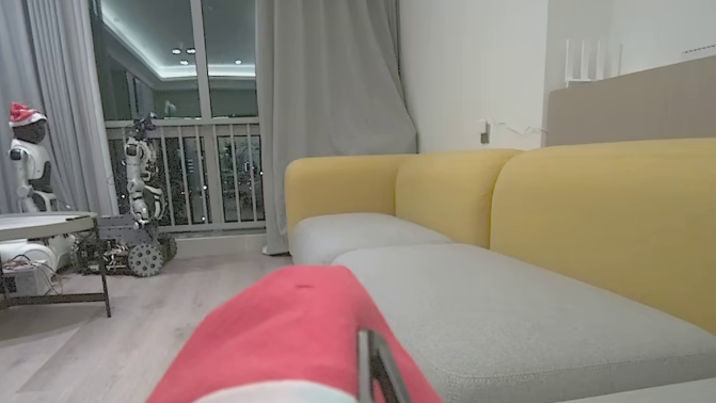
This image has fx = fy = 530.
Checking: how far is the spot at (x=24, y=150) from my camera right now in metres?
3.1
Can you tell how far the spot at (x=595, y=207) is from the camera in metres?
1.3
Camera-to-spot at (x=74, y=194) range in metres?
3.5
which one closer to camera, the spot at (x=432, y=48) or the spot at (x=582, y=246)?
spot at (x=582, y=246)
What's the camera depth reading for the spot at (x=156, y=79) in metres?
3.9
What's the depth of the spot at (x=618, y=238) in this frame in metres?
1.2
